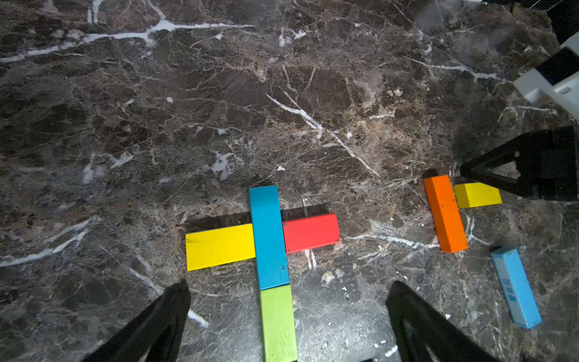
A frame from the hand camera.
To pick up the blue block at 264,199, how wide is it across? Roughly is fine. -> Roughly 3 centimetres
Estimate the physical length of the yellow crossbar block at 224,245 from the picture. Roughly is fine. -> Roughly 6 centimetres
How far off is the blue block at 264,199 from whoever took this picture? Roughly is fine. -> Roughly 20 centimetres
